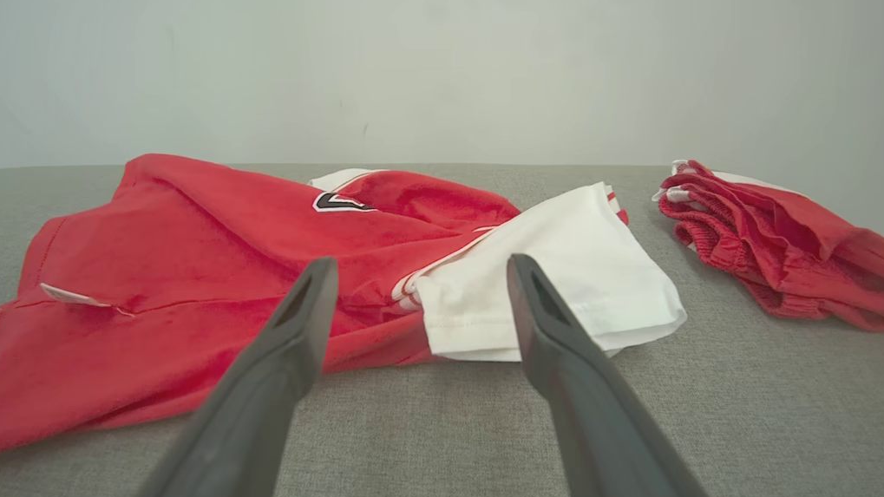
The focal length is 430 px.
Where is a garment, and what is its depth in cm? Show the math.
Pixel: (815, 266)
Endpoints: (793, 317), (843, 220)
Apparent size = √((843 - 793)² + (317 - 220)²) = 109 px
Actual size ≈ 6.4 cm
Depth = focal length × actual size / apparent size = 430 × 6.4 / 109 = 25.2 cm
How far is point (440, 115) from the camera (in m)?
0.635
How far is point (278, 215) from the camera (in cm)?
27.5
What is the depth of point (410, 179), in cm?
29.5
